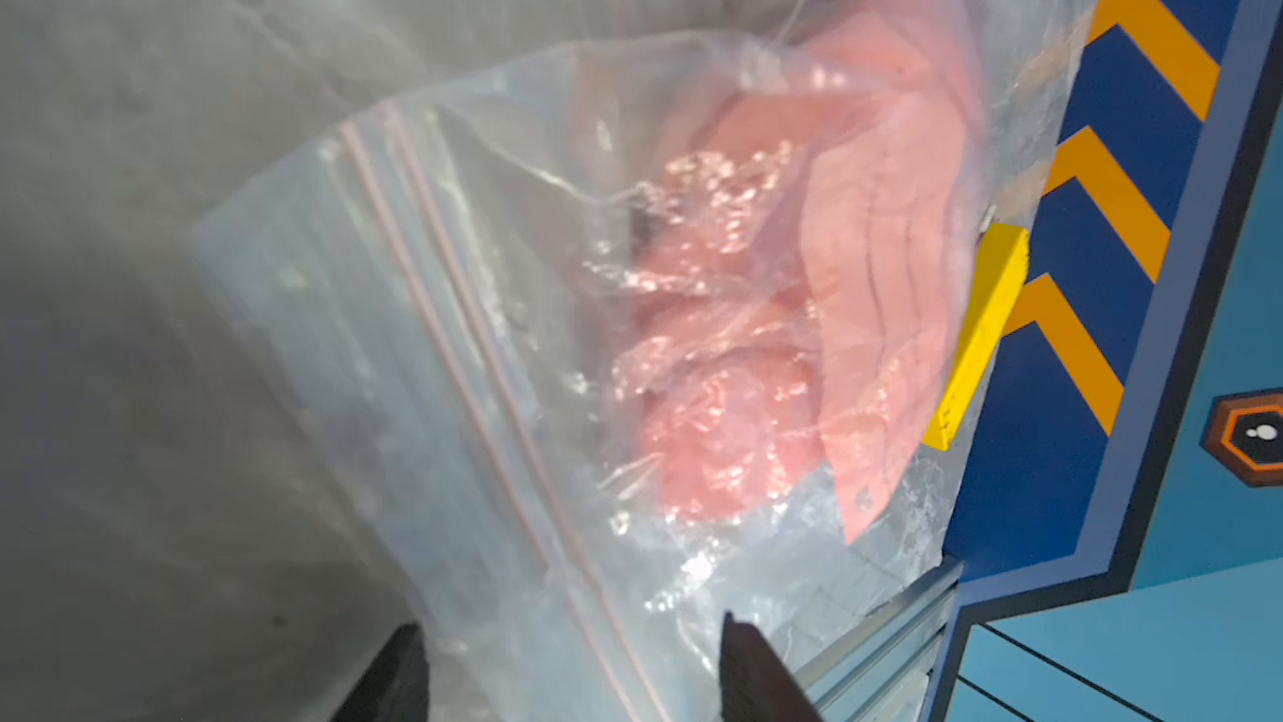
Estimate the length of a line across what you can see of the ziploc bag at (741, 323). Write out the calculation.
Actual span ≈ 12.8 cm
Edge pixels: (385, 546), (984, 173)
Apparent span = sqrt((984 - 385)^2 + (546 - 173)^2) = 706 px
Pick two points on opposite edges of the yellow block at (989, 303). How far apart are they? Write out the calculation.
Actual span ≈ 9.0 cm
Edge pixels: (948, 447), (1012, 226)
Apparent span = sqrt((1012 - 948)^2 + (447 - 226)^2) = 230 px
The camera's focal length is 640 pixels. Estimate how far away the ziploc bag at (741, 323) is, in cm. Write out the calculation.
Distance = focal length * actual span / apparent span = 640 * 12.8 / 706 = 11.6 cm
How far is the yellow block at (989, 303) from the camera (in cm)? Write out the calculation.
Distance = focal length * actual span / apparent span = 640 * 9.0 / 230 = 25.0 cm
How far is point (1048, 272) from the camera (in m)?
0.380
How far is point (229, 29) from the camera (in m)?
0.070
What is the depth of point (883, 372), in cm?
12.6
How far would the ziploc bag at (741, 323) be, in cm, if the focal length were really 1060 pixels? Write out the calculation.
Distance = focal length * actual span / apparent span = 1060 * 12.8 / 706 = 19.2 cm
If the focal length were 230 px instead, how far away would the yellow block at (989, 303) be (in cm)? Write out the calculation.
Distance = focal length * actual span / apparent span = 230 * 9.0 / 230 = 9.0 cm
